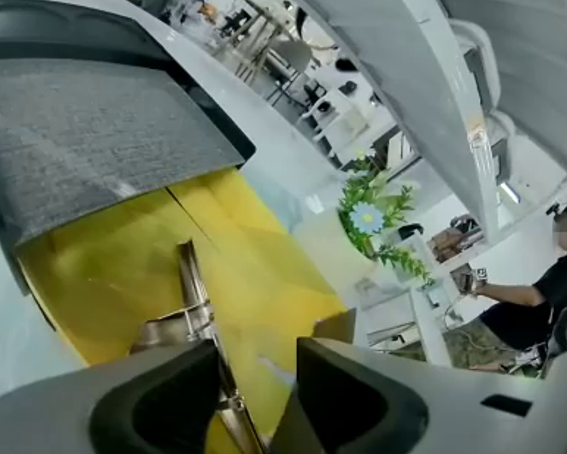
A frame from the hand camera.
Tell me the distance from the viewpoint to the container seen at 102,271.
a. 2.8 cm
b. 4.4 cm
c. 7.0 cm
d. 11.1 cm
d.
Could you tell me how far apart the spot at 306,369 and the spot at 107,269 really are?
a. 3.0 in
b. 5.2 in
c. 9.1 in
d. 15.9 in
b.
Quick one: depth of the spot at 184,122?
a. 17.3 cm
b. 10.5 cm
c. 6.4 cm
a.
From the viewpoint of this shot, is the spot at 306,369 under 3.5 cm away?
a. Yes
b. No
b.
